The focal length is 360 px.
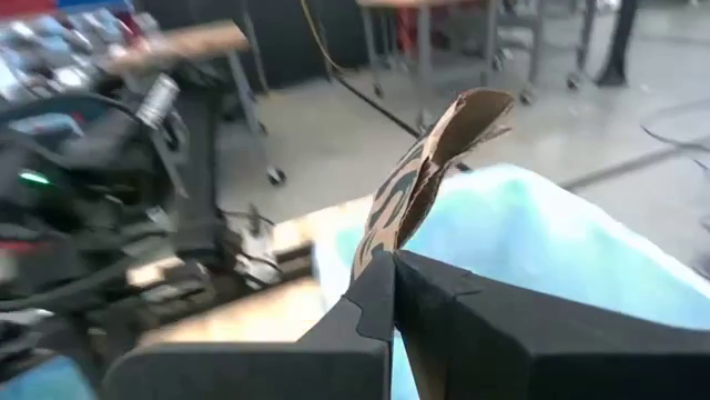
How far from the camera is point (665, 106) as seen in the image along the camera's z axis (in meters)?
2.789

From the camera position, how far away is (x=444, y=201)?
11.29 inches

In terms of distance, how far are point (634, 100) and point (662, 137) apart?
0.697 metres

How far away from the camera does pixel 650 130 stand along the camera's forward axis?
2.508 meters

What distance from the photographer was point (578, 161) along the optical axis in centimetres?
231.5

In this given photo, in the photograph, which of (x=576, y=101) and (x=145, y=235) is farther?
(x=576, y=101)

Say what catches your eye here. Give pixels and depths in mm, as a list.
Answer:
- liner (555, 240): 267 mm
- scrap (427, 167): 128 mm

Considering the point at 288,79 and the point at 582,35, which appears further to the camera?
the point at 288,79

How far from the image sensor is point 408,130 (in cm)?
310.0

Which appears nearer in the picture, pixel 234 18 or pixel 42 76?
pixel 42 76

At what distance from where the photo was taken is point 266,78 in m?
4.442

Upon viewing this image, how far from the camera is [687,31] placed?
4.151 m

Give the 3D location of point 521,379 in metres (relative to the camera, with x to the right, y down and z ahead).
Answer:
(0.018, 0.019, 0.038)

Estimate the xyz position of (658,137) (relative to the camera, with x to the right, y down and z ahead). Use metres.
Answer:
(2.052, -0.445, 2.424)

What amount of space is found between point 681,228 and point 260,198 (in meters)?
2.341

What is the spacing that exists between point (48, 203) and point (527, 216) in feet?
1.279

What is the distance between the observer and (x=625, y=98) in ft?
9.854

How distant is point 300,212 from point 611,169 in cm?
194.8
